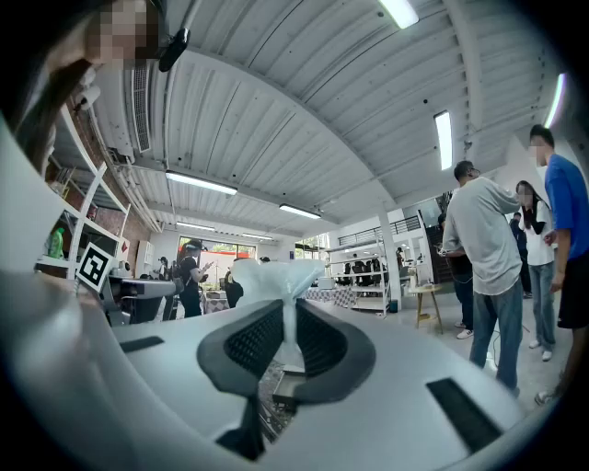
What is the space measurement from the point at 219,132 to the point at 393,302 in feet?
15.623

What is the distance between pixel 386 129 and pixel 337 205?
2291mm

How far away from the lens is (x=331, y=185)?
2.793 meters

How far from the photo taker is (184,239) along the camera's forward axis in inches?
173.15

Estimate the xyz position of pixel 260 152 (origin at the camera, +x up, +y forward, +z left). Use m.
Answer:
(1.238, 1.937, 0.493)

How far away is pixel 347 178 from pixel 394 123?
1.327 meters

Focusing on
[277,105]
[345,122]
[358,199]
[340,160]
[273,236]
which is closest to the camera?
[277,105]

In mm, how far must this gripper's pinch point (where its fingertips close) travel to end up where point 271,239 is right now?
5108

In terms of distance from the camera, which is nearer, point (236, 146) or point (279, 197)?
point (236, 146)

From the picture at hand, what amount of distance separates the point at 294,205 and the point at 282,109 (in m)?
2.360

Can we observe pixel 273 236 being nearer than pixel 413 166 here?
No

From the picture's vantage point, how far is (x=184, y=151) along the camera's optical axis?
1.702 metres

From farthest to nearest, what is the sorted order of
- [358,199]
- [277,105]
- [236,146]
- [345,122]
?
[358,199] → [236,146] → [345,122] → [277,105]

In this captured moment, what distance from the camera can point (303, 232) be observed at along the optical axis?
5355 millimetres

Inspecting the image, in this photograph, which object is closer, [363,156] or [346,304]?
[363,156]

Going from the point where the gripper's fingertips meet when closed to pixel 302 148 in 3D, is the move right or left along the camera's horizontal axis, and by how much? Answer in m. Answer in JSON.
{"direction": "right", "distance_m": 0.149}

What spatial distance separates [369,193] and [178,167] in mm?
4096

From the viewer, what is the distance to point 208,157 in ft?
6.318

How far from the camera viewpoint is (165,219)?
3.819 metres

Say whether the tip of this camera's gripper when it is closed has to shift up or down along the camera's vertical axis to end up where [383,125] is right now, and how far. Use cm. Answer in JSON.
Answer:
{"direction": "up", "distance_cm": 152.5}

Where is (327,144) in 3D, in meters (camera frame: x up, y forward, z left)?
(1.313, 1.846, -0.511)

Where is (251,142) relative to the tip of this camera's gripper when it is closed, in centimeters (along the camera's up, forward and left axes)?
(137.1, 166.3, 59.3)

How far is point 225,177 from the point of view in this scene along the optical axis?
7.952ft

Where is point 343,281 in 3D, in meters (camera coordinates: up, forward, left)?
(-1.812, 4.854, -1.893)

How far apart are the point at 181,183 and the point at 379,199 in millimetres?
4757

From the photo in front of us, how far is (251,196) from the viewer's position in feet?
9.111

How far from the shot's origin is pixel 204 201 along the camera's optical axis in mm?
3216
